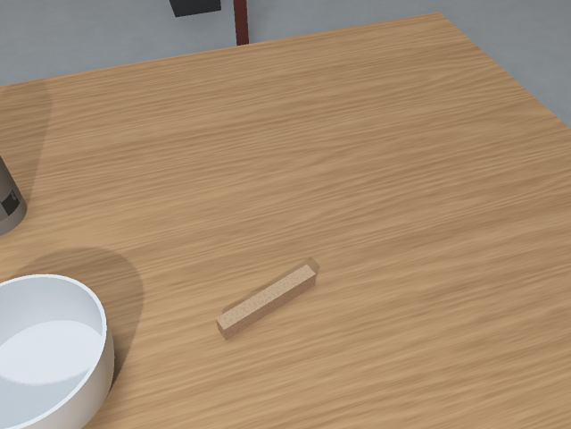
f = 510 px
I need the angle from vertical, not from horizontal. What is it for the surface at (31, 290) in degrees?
approx. 4°
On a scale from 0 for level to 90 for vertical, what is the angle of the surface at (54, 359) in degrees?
approx. 0°
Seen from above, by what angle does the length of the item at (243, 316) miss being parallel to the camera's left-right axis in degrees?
approx. 36°
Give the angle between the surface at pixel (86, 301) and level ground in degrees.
approx. 85°
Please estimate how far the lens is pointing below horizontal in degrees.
approx. 48°
